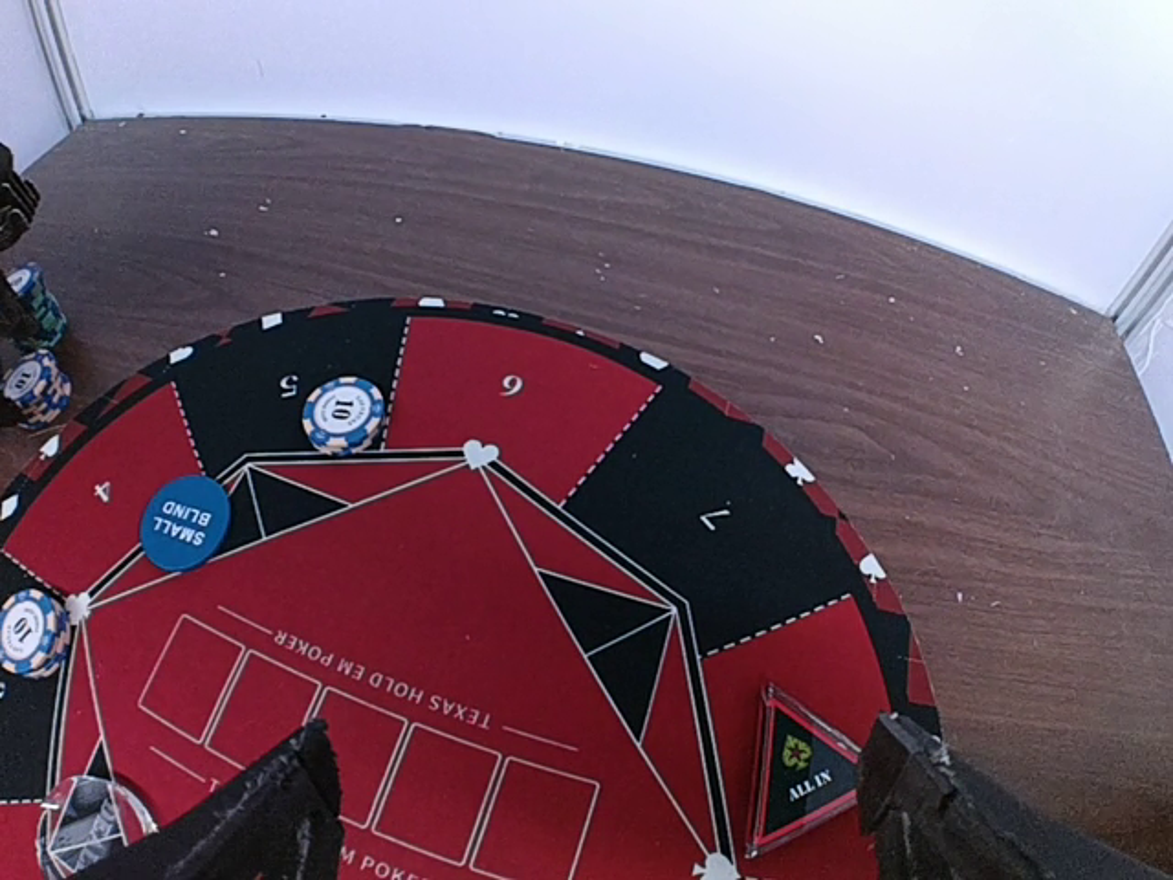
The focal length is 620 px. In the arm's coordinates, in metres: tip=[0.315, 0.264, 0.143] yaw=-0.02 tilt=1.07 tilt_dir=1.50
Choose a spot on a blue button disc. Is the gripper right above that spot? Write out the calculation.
Blue button disc: at (186, 521)
Going straight down, the gripper lands at: (574, 808)
Error right in the picture ≈ -0.178 m
Error up in the picture ≈ 0.101 m
Picture right, in the arm's axes = (cos(yaw), sin(yaw)) = (cos(-0.02), sin(-0.02)) = (1.000, -0.020)
Picture up, in the arm's axes = (-sin(yaw), cos(yaw)) = (0.020, 1.000)
Move = error right × picture right + error up × picture up = -0.178 × (1.000, -0.020) + 0.101 × (0.020, 1.000) = (-0.176, 0.105) m
New position = tip + move = (0.315, 0.264) + (-0.176, 0.105) = (0.139, 0.369) m
Length of the move = √((-0.176)² + 0.105²) = 0.205 m
Lined up (within 0.02 m)? 0.205 ≥ 0.02, so no
